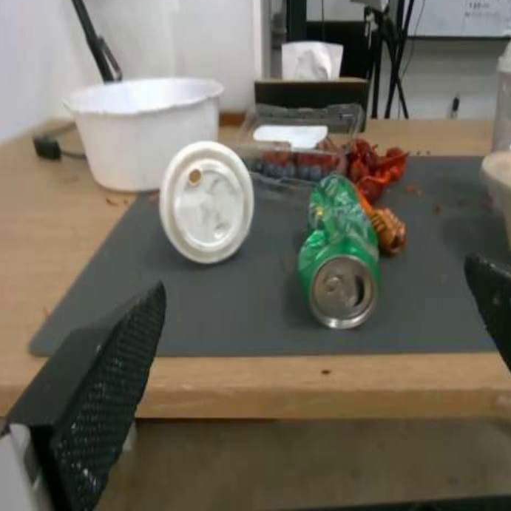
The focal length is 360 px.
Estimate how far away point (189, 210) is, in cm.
34.2
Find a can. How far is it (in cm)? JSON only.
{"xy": [339, 256], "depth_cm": 27.2}
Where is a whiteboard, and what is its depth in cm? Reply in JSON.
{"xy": [461, 7], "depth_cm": 230.6}
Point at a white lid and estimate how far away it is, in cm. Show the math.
Pixel: (208, 190)
Edges: (160, 202), (253, 202)
Size in pixels = 253 - 160 = 93 px
Actual size ≈ 8.9 cm
Distance = focal length * actual size / size in pixels = 360 * 8.9 / 93 = 34.5 cm
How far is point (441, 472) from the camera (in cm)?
106.8
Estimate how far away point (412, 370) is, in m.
0.26
